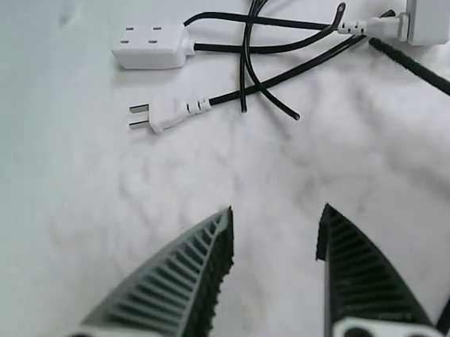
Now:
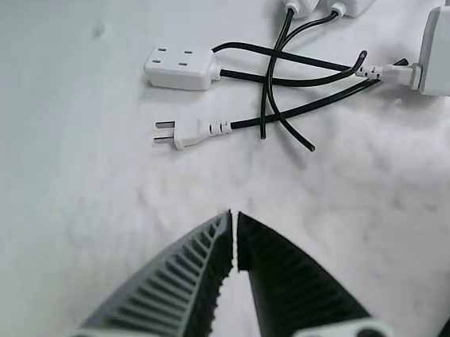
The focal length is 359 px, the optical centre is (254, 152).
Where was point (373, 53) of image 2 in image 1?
[355, 8]
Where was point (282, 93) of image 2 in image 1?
[262, 62]
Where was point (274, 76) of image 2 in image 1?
[251, 44]
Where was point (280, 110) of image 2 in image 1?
[260, 80]
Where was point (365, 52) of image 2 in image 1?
[343, 5]
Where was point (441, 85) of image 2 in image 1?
[432, 33]
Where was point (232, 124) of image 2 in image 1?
[211, 100]
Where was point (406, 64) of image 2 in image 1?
[393, 15]
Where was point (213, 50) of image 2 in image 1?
[184, 24]
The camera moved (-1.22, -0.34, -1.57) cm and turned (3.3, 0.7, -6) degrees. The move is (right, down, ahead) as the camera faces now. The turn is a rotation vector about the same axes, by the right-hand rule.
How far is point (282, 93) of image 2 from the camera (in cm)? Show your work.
Same point in image 1: (262, 62)
Lens distortion: small
Corrected for the turn = (262, 62) rotated by (-3.3, -0.7, 6) degrees = (266, 85)
Parallax in x = 266 - 282 = -16 px
Pixels from centre = 266 - 254 = 12 px
Depth = (focal length * move right - pixels from centre * move ahead) / parallax = (359 * (-1.22) - 12 * (-1.57)) / (-16) = (-437.98 - (-18.84)) / (-16) = -419.14 / (-16) = 26.2 cm
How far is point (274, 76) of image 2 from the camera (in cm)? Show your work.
Same point in image 1: (251, 44)
Lens distortion: small
Corrected for the turn = (251, 44) rotated by (-3.3, -0.7, 6) degrees = (257, 66)
Parallax in x = 257 - 274 = -17 px
Pixels from centre = 257 - 254 = 3 px
Depth = (focal length * move right - pixels from centre * move ahead) / parallax = (359 * (-1.22) - 3 * (-1.57)) / (-17) = (-437.98 - (-4.71)) / (-17) = -433.27 / (-17) = 25.5 cm
